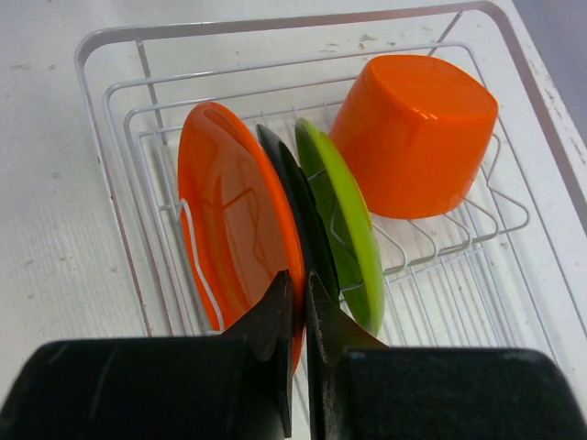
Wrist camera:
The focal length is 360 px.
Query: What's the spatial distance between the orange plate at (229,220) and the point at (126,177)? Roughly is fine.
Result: 13 cm
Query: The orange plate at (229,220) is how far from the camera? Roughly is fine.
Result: 20 cm
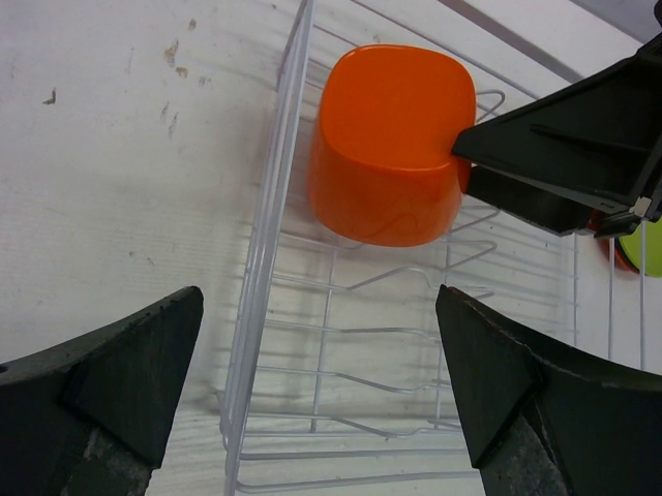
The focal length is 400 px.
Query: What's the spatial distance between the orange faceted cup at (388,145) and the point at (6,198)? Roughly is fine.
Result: 22 cm
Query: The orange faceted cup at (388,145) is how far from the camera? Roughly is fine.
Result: 20 cm
